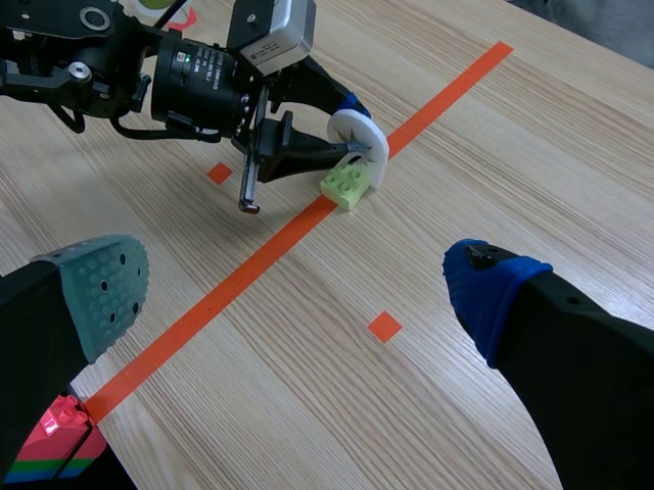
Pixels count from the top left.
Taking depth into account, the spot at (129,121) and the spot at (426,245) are 0.34 metres apart.
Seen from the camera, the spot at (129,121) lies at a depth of 0.43 metres.
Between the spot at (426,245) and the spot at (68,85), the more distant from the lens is the spot at (426,245).
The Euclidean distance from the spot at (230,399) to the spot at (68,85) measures 0.24 metres.
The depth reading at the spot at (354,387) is 0.30 metres.
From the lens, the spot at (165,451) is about 0.29 metres away.
